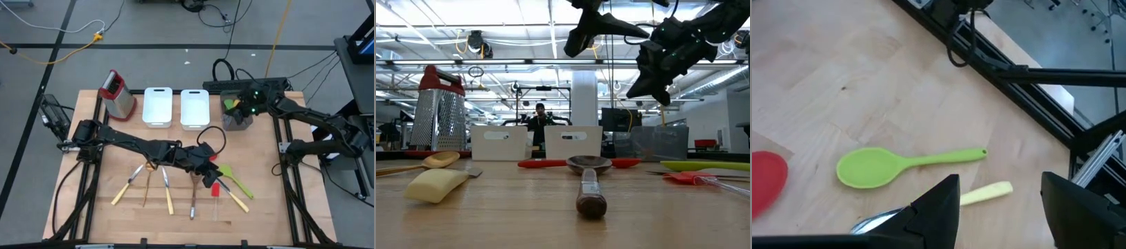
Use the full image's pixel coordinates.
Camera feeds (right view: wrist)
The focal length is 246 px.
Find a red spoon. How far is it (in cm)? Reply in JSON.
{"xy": [753, 181], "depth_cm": 19.6}
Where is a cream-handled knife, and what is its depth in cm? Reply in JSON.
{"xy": [985, 194], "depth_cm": 32.7}
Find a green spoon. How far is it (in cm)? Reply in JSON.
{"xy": [895, 164], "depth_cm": 27.0}
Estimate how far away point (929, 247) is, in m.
0.06
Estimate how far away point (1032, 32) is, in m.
2.62
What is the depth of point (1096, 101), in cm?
275.8
